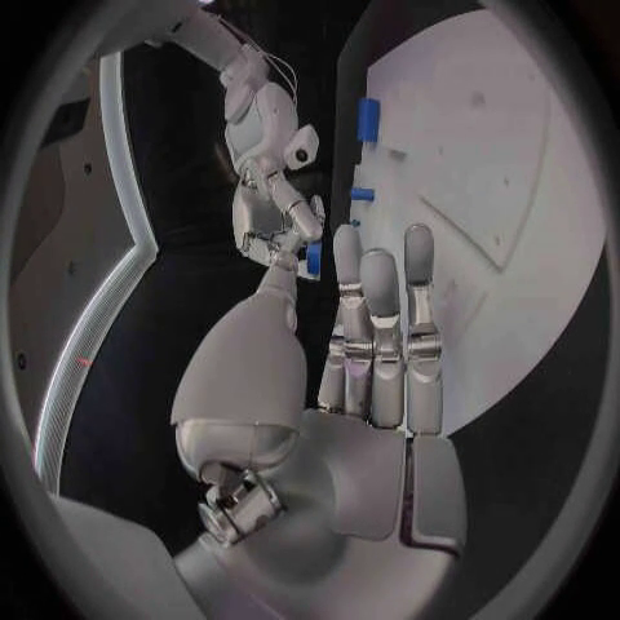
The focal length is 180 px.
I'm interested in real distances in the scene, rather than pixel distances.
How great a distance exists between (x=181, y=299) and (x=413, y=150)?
1.295m

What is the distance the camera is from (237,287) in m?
1.086

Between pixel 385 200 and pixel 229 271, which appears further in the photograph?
pixel 229 271

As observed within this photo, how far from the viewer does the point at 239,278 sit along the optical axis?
44.68 inches

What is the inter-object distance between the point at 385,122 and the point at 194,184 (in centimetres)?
126.4

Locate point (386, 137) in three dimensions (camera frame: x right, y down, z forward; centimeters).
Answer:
(9.5, -18.0, 17.5)

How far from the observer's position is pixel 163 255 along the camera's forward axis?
1.197 meters

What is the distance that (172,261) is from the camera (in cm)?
116.6

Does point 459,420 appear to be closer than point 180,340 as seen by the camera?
Yes

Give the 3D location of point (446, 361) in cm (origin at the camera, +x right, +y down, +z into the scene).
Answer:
(11.1, 3.4, 12.1)

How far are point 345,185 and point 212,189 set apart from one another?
101.9 centimetres

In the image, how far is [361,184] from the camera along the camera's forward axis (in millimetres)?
289

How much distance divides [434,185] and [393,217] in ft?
0.266

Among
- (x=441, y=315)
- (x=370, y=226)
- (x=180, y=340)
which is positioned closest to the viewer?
(x=441, y=315)

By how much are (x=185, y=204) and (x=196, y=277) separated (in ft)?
1.478

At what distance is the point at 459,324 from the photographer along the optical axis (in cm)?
10.5

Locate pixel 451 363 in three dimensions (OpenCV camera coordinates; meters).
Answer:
(0.112, 0.035, 0.115)

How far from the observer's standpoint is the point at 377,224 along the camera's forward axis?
0.791ft

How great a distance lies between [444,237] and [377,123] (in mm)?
195

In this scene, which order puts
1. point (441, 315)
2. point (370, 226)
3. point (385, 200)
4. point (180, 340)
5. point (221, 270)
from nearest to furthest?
1. point (441, 315)
2. point (385, 200)
3. point (370, 226)
4. point (180, 340)
5. point (221, 270)

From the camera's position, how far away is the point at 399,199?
17.9 centimetres

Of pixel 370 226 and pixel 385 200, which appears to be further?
pixel 370 226

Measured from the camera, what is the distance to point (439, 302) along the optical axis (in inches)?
4.91
